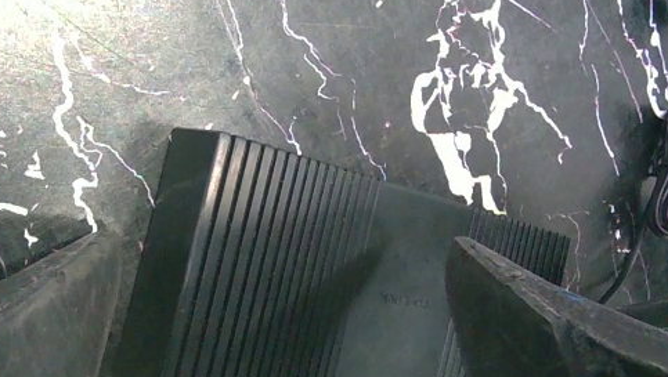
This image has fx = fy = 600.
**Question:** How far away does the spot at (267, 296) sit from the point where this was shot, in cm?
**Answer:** I'd say 14.6 centimetres.

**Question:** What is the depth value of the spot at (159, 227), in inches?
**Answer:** It's about 5.8 inches away.

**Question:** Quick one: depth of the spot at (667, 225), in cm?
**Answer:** 29.9 centimetres or so.

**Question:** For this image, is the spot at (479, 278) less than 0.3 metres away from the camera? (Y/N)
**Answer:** Y

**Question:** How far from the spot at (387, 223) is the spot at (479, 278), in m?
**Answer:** 0.043 metres or so.

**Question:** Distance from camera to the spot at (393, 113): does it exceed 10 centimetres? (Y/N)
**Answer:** Y

